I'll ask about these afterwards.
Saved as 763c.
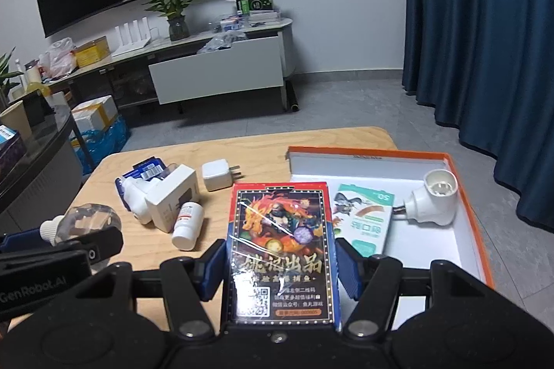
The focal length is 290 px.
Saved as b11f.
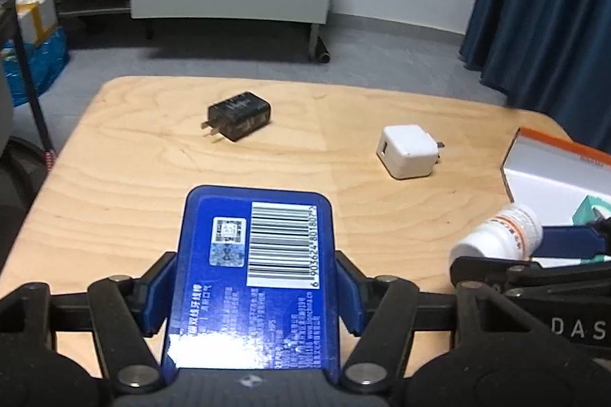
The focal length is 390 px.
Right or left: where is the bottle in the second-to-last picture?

left

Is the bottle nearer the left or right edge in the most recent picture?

right

